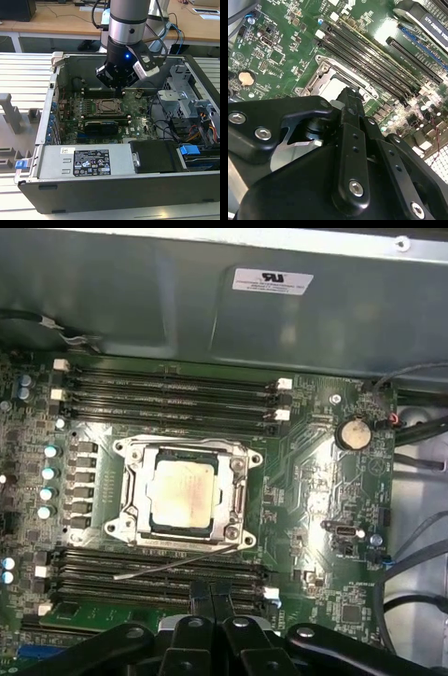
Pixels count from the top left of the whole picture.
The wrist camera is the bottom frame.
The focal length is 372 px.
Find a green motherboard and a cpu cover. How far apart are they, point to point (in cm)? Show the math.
Green motherboard: pixel (310, 462), depth ≈ 25.5 cm
Cpu cover: pixel (135, 494), depth ≈ 24.9 cm
Gap in the image plane ≈ 12.2 cm
Depth gap = 25.5 - 24.9 = 0.6 cm
Total distance = √(gap in the image plane² + depth gap²) = √(12.2² + 0.6²) = 12.2 cm
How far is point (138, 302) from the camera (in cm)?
17.9
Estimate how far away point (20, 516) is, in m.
0.253
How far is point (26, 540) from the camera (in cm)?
25.2
